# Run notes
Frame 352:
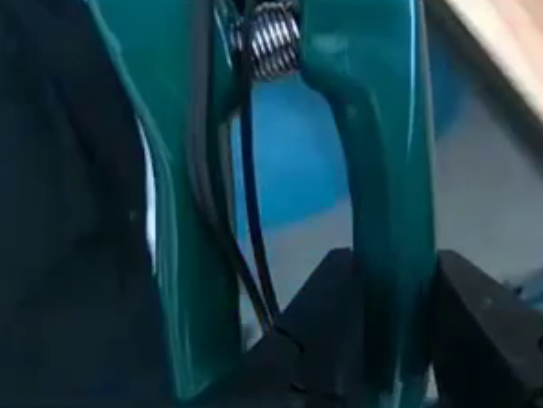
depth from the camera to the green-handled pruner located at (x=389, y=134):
3.5 inches
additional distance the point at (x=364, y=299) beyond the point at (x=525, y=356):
0.9 inches
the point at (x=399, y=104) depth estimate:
3.5 inches
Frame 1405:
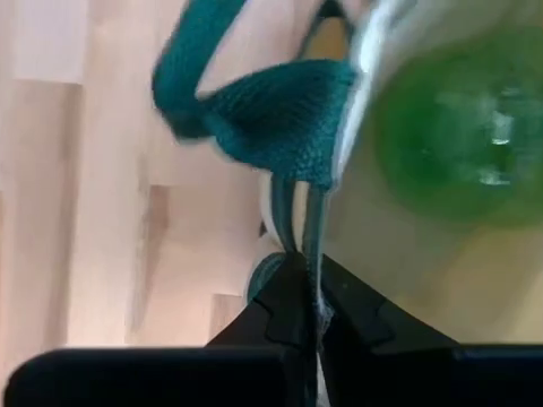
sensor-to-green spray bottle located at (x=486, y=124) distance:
8.7 inches
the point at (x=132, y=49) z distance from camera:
8.8 inches
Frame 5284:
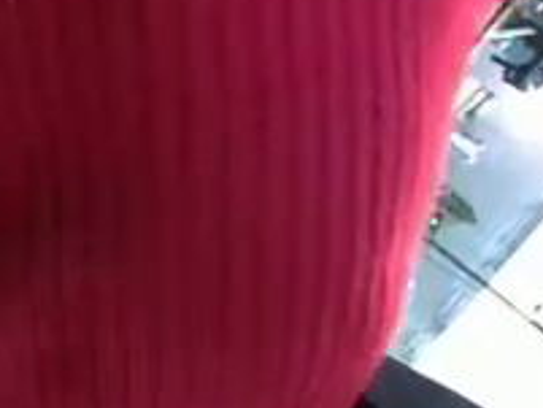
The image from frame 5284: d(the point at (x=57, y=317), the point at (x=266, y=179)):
0.8 inches
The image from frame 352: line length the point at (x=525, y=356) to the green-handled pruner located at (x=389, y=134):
1.5 inches
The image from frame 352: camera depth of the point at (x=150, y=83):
3.8 inches
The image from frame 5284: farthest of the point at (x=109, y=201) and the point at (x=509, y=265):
the point at (x=509, y=265)
